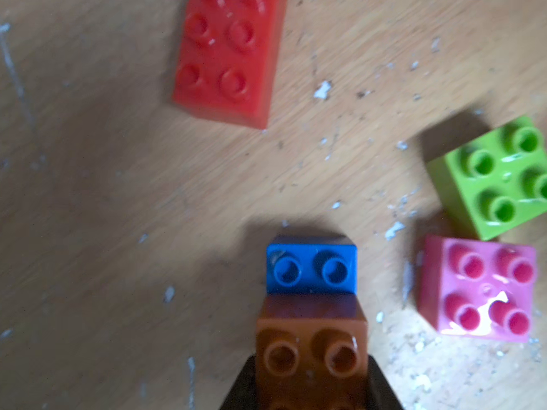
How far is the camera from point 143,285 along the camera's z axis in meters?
0.124

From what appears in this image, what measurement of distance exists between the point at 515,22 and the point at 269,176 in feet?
0.380

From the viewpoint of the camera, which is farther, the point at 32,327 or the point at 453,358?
the point at 32,327

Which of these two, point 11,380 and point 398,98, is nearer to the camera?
point 398,98

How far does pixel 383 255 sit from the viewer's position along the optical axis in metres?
0.111

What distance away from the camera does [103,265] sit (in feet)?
0.415

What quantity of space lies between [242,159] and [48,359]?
4.51 inches

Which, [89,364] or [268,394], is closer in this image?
[268,394]

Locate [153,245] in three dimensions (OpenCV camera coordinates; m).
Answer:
(-0.049, 0.016, 0.123)

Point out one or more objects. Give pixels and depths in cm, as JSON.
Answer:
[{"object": "long red brick", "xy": [229, 38], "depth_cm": 10.0}, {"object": "green brick", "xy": [494, 178], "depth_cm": 8.7}, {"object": "orange lego brick", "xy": [311, 372], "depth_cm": 7.8}, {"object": "pink brick", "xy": [477, 288], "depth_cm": 8.7}, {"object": "blue brick", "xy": [311, 268], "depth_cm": 9.2}]

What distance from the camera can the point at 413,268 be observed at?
10.9 cm

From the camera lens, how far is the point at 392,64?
0.111 m

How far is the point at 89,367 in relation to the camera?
0.127 meters

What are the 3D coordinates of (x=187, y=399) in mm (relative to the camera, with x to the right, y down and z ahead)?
(-35, 77, 121)

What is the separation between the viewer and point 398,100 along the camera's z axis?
11.0 cm

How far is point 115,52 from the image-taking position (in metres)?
0.126

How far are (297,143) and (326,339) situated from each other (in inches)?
2.79

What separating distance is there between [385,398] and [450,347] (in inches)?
2.28
